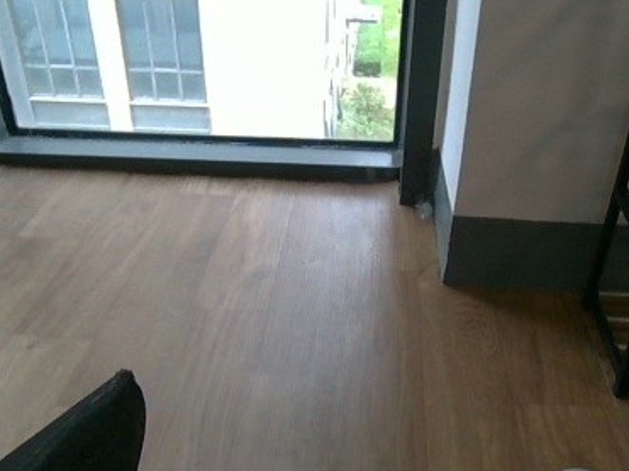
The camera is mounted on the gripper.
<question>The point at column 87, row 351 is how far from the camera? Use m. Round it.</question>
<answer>0.88 m</answer>
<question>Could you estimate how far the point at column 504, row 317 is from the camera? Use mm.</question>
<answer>913 mm</answer>
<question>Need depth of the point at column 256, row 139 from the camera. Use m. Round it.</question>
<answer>1.49 m</answer>
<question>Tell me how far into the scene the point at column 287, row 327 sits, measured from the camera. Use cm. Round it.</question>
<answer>91 cm</answer>
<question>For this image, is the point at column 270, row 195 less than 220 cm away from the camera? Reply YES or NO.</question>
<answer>YES</answer>
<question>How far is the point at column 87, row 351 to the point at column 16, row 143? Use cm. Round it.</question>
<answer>76 cm</answer>
